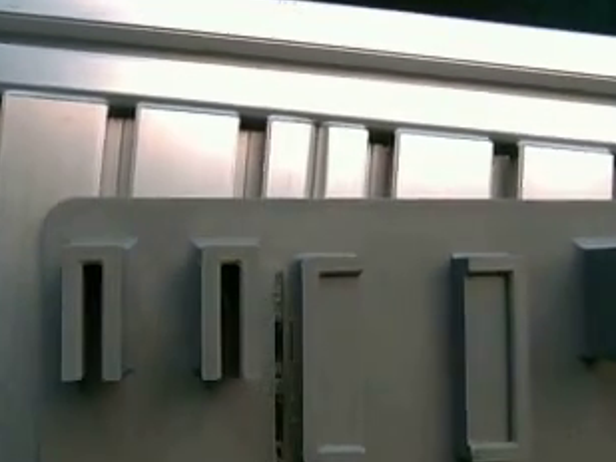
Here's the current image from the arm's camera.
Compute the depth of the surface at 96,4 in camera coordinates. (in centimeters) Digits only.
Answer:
22.9
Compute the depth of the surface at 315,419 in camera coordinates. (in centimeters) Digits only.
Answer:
21.9
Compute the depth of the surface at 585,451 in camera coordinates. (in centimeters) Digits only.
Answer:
24.4
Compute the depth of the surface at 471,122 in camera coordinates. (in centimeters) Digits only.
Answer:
25.0
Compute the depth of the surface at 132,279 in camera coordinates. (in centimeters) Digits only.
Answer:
22.3
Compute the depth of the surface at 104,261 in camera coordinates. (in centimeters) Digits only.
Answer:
19.8
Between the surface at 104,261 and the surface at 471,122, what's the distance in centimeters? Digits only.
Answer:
12.2
